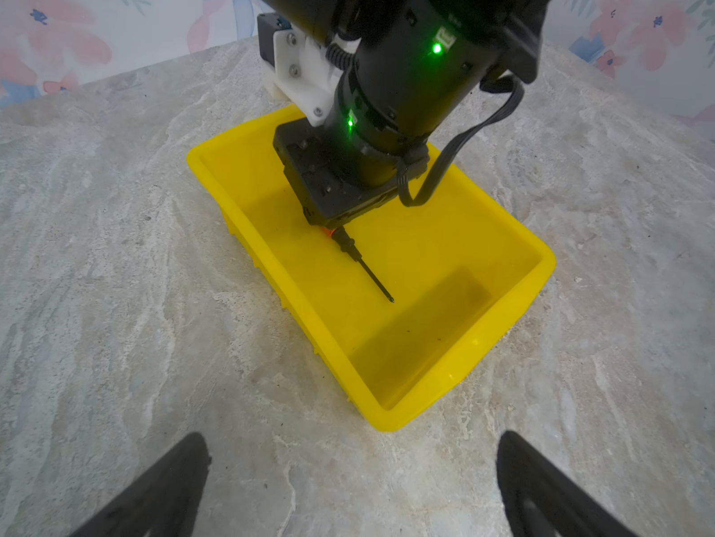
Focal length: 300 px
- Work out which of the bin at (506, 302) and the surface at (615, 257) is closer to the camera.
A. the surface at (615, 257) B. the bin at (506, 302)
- B. the bin at (506, 302)
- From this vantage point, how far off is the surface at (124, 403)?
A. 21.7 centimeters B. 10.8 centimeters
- A. 21.7 centimeters
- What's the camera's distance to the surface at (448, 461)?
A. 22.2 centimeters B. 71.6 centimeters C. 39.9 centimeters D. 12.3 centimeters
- A. 22.2 centimeters
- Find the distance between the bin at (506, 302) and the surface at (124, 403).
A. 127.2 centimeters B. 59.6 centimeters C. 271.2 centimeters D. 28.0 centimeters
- D. 28.0 centimeters
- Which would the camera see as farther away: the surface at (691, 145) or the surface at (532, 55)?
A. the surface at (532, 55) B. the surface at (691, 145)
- B. the surface at (691, 145)
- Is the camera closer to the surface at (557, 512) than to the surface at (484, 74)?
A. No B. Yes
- B. Yes
